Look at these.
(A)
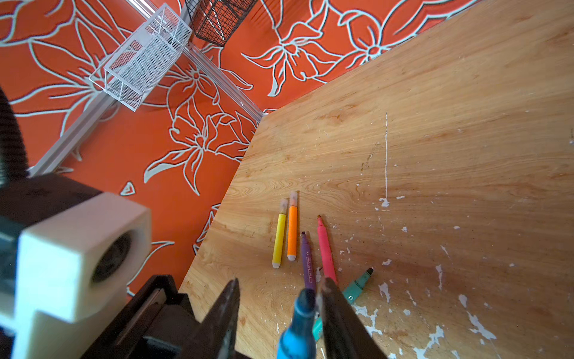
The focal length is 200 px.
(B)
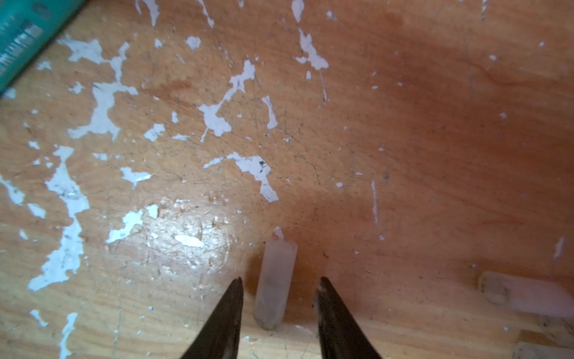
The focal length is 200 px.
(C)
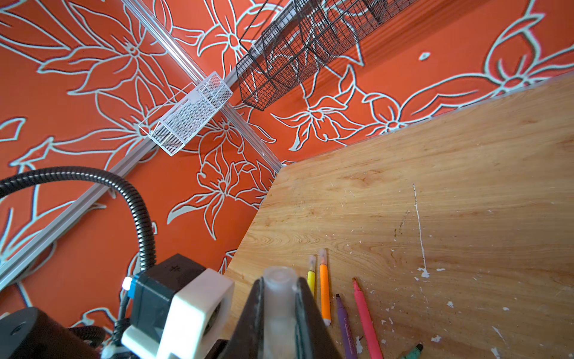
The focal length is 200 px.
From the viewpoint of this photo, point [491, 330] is 22.6cm away.
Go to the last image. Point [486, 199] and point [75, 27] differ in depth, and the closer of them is point [486, 199].
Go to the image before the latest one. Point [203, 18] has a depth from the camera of 9.4cm.
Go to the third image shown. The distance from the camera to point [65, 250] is 47.7cm.
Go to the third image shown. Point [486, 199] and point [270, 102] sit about 49.7cm from each other.
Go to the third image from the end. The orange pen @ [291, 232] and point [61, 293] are 33.1cm apart.
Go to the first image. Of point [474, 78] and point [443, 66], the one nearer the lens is point [474, 78].
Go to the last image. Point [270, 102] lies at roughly 57.9cm from the camera.
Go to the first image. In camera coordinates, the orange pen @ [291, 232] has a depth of 37.4cm.
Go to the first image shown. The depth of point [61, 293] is 6.2cm.
